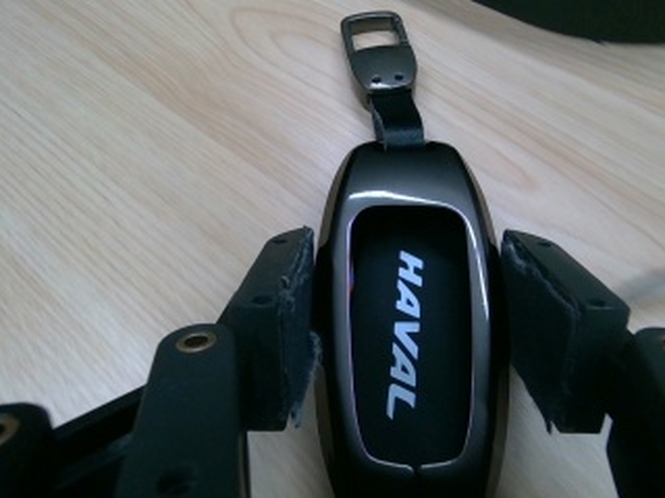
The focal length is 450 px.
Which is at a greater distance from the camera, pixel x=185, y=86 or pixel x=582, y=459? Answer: Pixel x=185, y=86, by depth.
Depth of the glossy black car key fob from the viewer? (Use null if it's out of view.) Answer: Around 0.082 meters.
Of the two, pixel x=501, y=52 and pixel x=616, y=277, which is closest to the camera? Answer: Pixel x=616, y=277, it seems.
